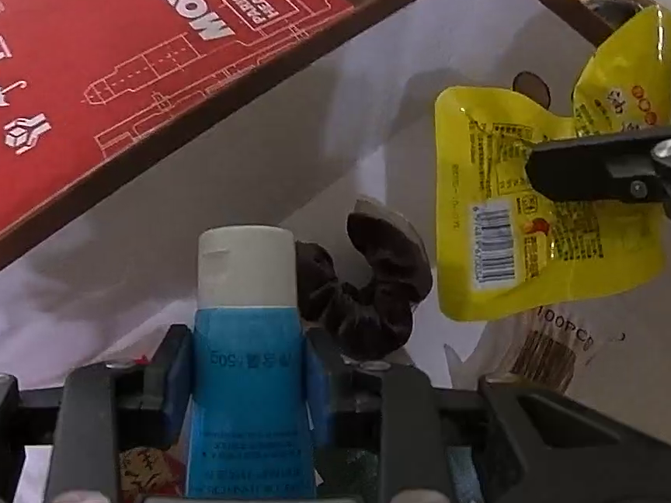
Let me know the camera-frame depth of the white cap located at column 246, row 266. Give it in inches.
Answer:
Looks like 5.8 inches.
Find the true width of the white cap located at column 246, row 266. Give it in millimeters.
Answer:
It measures about 26 millimeters.
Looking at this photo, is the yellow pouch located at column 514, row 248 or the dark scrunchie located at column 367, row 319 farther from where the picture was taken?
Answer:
The more distant is the dark scrunchie.
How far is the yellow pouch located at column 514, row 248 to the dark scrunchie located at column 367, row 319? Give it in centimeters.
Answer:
Around 6.8 centimeters, point to point.
